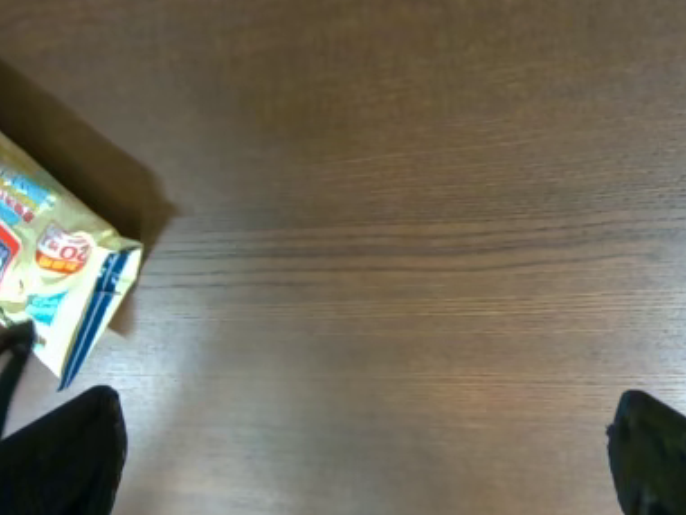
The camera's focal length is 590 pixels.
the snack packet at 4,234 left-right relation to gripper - Left.
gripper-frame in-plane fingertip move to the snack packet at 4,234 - Left 21.9 cm, then down 9.1 cm.
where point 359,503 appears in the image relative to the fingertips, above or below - Below.
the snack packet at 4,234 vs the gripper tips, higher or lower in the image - Higher.
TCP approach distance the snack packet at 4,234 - 23.8 cm.
